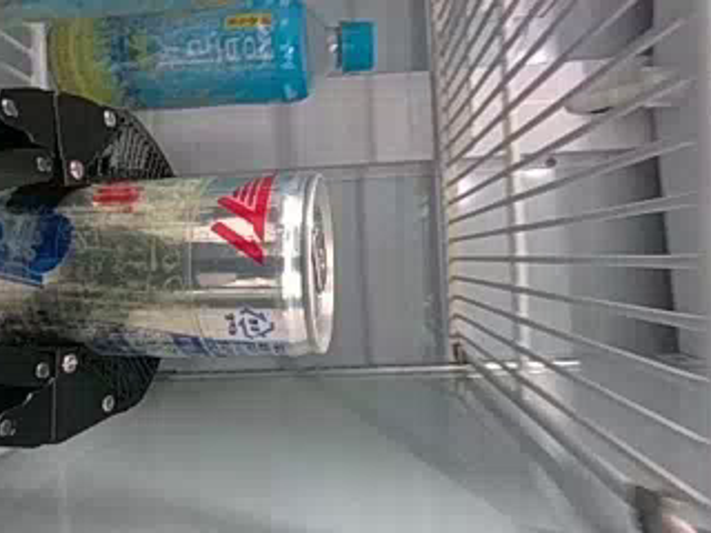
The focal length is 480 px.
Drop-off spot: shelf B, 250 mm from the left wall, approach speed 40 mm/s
Query: How far away from the viewer does the can located at 209,267 sit in meters? Format: JSON
Result: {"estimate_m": 0.130}
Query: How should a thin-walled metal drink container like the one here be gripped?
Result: Firmly but gently, without denting it
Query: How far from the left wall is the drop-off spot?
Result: 250 mm
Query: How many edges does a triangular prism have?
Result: Nine
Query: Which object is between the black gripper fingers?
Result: The silver can is between the black gripper fingers.
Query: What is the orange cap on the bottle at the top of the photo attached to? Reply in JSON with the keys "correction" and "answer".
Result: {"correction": "The cap is blue, not orange", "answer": "a bottle with a blue label"}
